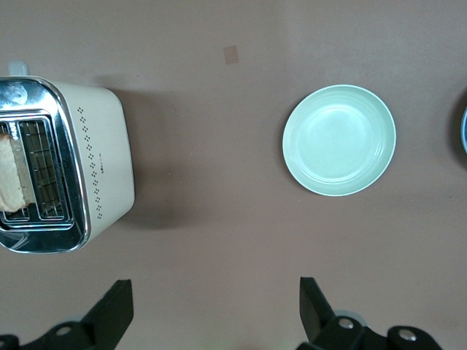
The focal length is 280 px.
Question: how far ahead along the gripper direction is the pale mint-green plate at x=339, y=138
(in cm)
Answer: 36.4 centimetres

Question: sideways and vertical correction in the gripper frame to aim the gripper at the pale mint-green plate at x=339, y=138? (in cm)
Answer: right 20.0 centimetres, up 10.3 centimetres

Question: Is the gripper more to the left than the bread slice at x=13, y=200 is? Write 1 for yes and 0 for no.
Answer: 0

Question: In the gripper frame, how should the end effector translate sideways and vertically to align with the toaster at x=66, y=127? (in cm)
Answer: left 21.4 centimetres, up 11.0 centimetres

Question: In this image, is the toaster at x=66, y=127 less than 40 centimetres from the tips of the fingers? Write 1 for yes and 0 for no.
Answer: 1

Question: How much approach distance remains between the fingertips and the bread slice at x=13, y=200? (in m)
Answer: 0.213 metres

